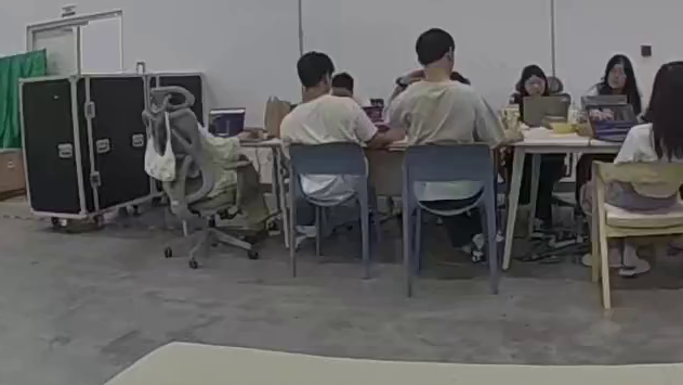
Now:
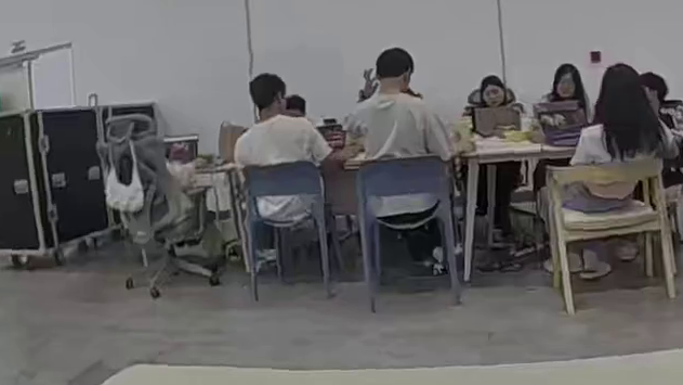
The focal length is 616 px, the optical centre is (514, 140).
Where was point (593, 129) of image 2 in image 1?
[642, 127]
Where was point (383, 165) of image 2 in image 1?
[429, 151]
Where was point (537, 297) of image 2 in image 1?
[574, 291]
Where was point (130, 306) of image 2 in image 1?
[167, 275]
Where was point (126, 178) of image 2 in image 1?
[161, 148]
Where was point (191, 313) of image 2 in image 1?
[228, 286]
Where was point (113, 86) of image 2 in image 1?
[158, 55]
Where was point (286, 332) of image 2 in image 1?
[322, 310]
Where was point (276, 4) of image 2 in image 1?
out of view
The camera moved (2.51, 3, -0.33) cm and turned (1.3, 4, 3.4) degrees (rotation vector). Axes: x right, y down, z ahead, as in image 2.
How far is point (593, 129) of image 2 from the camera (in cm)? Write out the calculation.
Same point in image 1: (642, 127)
Lens distortion: small
With the camera's turn undone = (642, 127) rotated by (-1.3, -4, -3.4) degrees = (597, 135)
Parallax in y = 135 - 129 = 6 px, too small to triangulate
Depth by eye: about 282.8 cm
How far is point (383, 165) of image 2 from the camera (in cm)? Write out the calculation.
Same point in image 1: (429, 151)
Lens distortion: small
With the camera's turn undone = (429, 151) rotated by (-1.3, -4, -3.4) degrees = (386, 172)
Parallax in y = 172 - 165 = 7 px, too small to triangulate
Depth by eye: about 305.8 cm
